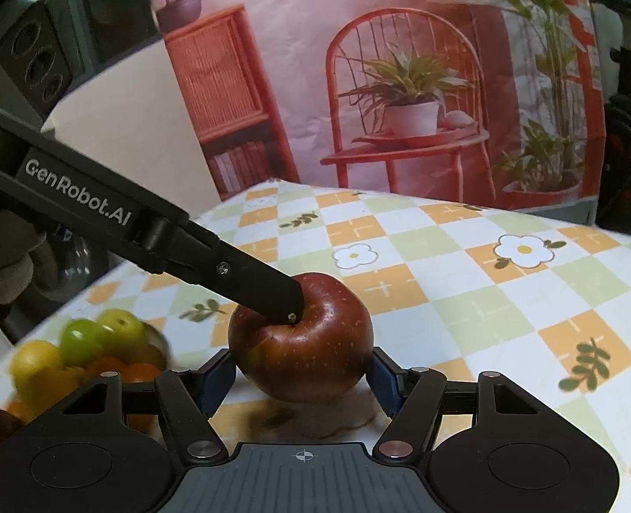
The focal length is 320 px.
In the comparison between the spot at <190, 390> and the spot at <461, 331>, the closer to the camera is the spot at <190, 390>.
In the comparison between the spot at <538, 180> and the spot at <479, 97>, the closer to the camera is the spot at <479, 97>.
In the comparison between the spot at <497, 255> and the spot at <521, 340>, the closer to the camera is the spot at <521, 340>.
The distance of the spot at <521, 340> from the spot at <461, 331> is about 4.1 cm.
